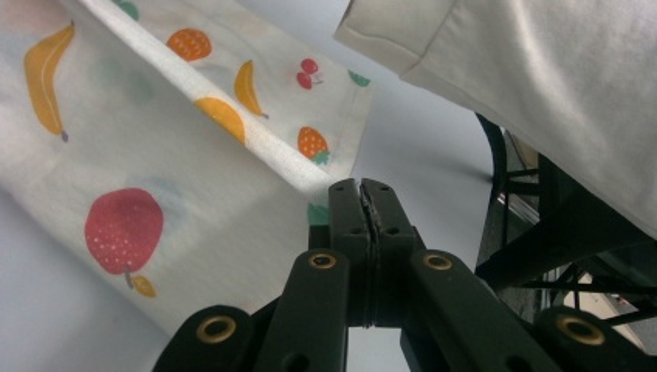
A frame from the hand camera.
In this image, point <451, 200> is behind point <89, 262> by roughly 125 millimeters.
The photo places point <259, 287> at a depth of 149 millimeters.
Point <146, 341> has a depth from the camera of 146 millimeters.
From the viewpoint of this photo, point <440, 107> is 317 millimeters away.
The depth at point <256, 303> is 148 millimeters.
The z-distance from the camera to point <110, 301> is 146 millimeters.
